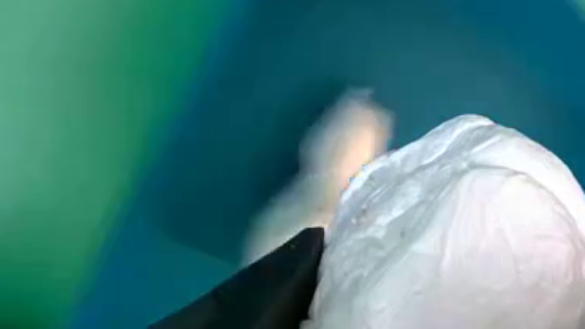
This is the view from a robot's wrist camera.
1. How much distance separates the camera from the white garlic bulb near (x=454, y=268)? (in inches) A rough figure will do.
3
2. What distance is the teal-blue basket near (x=391, y=48) from the camera at? (in inches) A rough figure will do.
6
3. Let me know the depth of the surface at (x=83, y=277). (in inches) A rough figure will do.
7
4. Guess how far the surface at (x=181, y=158) is from the lens. (in inches) A rough figure will do.
7
